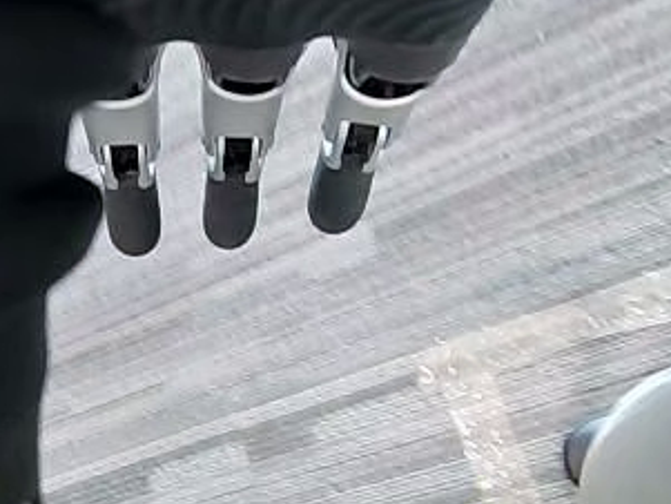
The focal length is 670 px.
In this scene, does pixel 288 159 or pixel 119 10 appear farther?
pixel 288 159

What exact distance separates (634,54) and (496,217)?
161mm

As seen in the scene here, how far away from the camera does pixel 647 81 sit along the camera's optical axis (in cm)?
58.8

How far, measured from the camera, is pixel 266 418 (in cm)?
62.8

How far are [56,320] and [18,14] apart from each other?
0.724 metres

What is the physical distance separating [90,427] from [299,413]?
0.234m

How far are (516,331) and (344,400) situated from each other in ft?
0.504

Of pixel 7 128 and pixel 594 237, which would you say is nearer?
pixel 7 128

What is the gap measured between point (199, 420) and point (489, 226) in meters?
0.320

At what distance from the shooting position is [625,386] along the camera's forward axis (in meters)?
0.562

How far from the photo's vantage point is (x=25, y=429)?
6.3cm

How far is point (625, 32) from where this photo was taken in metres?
0.599

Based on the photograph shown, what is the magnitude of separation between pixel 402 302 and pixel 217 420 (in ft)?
0.688

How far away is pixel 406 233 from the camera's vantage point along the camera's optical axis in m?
0.620

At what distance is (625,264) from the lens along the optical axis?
1.879 feet

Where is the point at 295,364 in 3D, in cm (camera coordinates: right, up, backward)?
(-3.8, -10.5, -62.7)

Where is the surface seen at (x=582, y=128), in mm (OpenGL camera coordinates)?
(192, 98, -594)

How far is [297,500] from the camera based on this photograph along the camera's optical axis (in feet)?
2.004

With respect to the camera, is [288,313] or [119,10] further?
[288,313]

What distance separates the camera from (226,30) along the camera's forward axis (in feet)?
0.264

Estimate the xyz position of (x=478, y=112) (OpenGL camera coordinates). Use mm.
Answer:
(118, 118, -617)
